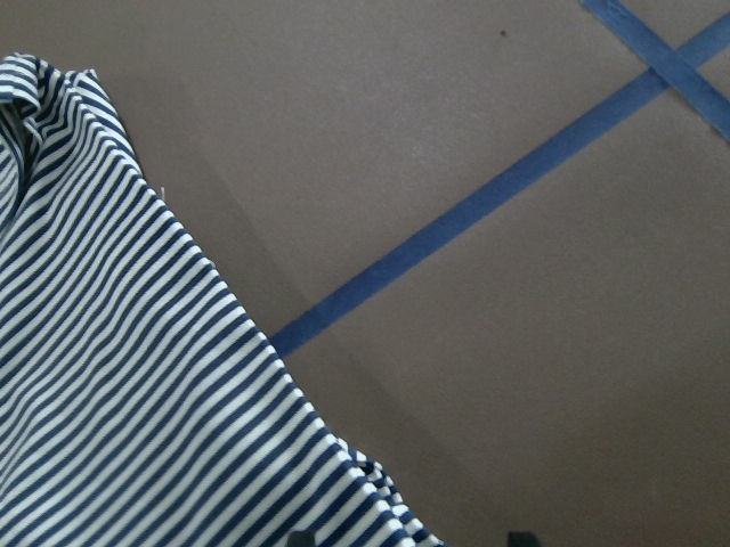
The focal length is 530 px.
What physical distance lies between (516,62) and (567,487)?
0.501 ft

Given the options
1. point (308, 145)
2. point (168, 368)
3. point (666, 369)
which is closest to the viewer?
point (666, 369)

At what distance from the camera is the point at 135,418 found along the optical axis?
18.7cm

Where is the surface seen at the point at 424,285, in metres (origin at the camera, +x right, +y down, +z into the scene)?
(0.021, 0.005, 0.189)

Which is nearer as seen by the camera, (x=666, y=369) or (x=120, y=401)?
(x=666, y=369)

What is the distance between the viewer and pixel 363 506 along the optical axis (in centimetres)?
15.9

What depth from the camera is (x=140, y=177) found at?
0.700 feet

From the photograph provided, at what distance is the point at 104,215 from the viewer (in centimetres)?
21.3

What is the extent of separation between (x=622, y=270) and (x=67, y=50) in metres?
0.27

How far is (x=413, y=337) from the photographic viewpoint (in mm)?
186

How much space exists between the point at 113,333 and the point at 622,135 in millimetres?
199

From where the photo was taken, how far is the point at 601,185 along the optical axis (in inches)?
7.19

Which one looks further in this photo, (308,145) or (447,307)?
(308,145)

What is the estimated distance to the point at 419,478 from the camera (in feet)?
0.57

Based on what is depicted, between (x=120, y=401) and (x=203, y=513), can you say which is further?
(x=120, y=401)

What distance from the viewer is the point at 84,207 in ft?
0.71

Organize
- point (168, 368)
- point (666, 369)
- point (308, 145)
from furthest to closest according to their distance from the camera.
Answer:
point (308, 145)
point (168, 368)
point (666, 369)

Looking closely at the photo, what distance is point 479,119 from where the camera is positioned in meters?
0.20

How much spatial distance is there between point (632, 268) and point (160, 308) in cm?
16.6

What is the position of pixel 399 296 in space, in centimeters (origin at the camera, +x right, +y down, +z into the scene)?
(1.2, 0.9, 19.0)

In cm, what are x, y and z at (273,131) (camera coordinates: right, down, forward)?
(-3.9, -5.9, 22.2)

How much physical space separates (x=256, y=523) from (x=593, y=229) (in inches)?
5.77

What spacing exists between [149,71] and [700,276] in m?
0.24
